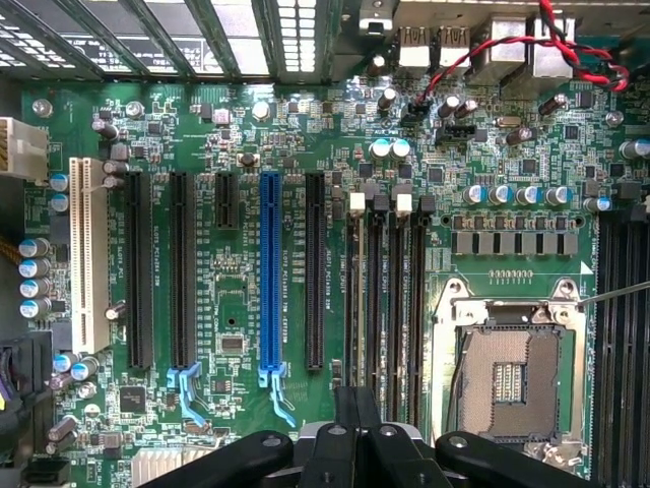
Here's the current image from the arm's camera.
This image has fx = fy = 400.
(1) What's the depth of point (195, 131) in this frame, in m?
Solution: 0.188
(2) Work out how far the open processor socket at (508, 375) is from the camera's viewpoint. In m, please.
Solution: 0.197
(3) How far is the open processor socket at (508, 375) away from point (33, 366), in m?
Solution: 0.222
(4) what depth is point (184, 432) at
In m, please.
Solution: 0.194
